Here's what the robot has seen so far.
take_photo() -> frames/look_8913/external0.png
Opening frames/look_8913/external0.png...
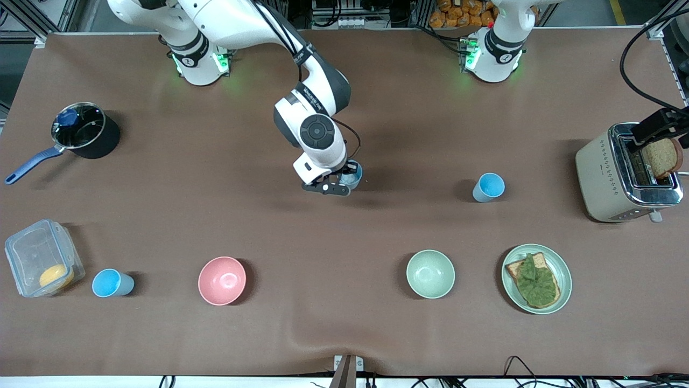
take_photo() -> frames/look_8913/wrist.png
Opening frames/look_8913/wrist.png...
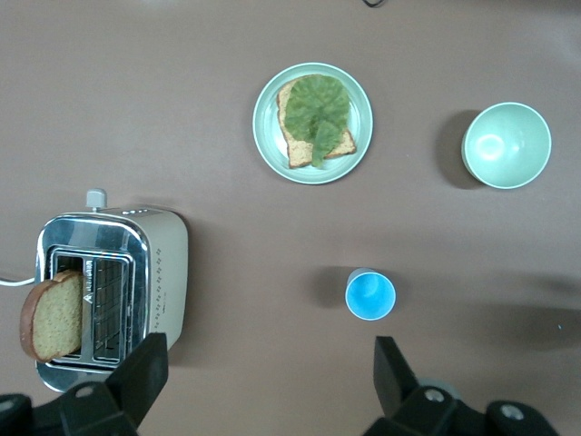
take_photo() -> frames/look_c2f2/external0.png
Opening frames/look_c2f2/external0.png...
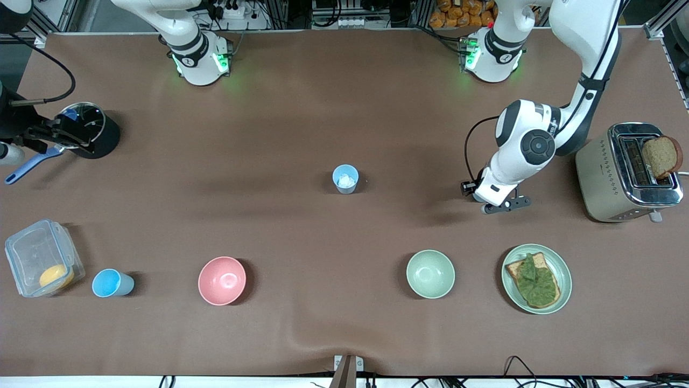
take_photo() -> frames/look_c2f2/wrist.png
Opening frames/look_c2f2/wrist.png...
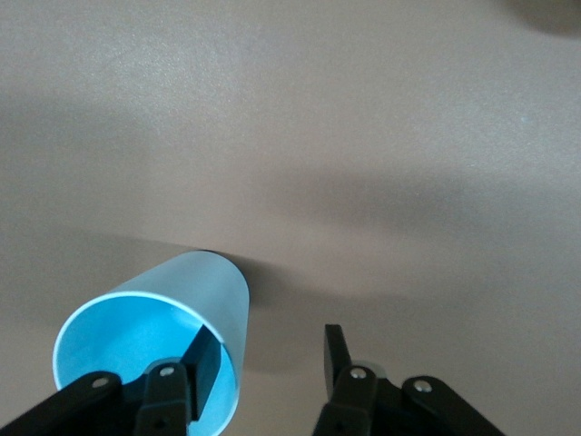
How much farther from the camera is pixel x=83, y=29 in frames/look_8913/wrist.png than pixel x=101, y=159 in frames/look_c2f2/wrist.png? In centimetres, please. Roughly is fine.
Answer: 40 cm.
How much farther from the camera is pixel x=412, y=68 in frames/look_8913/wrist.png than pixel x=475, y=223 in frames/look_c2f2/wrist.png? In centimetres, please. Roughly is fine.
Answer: 39 cm.
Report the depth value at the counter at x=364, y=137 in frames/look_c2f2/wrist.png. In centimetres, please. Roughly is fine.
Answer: Approximately 20 cm.
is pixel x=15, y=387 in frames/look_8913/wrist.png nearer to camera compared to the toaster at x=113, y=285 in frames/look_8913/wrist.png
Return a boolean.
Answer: False
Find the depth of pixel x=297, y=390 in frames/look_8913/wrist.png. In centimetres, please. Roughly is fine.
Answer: Approximately 66 cm.
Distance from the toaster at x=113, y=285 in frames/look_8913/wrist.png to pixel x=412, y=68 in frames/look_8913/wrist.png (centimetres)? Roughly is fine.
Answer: Approximately 59 cm.
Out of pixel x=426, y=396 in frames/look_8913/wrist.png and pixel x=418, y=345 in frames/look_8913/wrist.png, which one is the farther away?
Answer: Pixel x=418, y=345 in frames/look_8913/wrist.png.
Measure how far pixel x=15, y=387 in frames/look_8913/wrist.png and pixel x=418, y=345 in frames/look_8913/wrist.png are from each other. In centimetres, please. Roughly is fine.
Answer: Approximately 76 cm.
